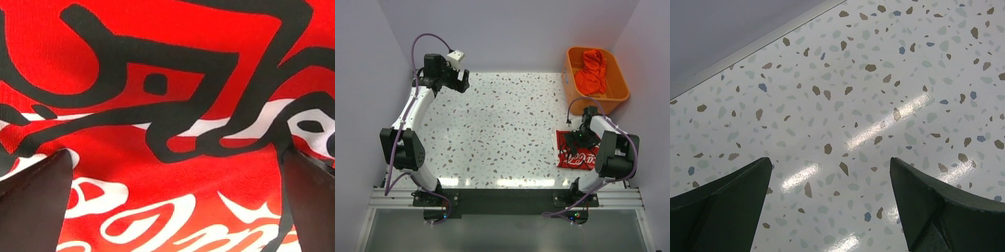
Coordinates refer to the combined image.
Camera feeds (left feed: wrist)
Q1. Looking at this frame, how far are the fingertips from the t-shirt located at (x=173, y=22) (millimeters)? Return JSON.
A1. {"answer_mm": 68}

